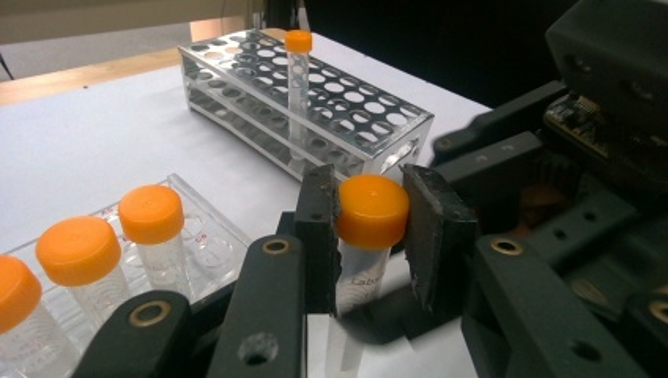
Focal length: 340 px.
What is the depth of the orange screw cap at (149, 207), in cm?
12.9
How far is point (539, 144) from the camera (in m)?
0.123
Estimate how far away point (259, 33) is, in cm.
39.8
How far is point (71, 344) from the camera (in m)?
0.122
